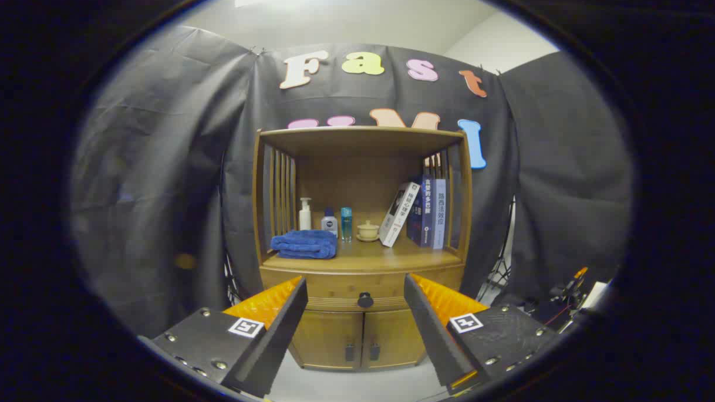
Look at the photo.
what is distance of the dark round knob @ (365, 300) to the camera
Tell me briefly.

Somewhere near 0.397 meters.

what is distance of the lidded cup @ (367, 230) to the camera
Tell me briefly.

Somewhere near 0.684 meters.

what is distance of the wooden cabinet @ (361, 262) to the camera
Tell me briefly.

Somewhere near 0.484 meters.

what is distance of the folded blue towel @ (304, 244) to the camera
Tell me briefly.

Somewhere near 0.489 meters.

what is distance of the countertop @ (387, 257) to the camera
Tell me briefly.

Somewhere near 0.521 meters.

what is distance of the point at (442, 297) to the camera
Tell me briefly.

Somewhere near 0.100 meters.

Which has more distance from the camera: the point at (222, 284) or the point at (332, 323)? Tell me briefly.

The point at (222, 284), it's more distant.

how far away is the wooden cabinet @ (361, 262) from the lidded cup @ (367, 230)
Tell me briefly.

roughly 0.212 meters

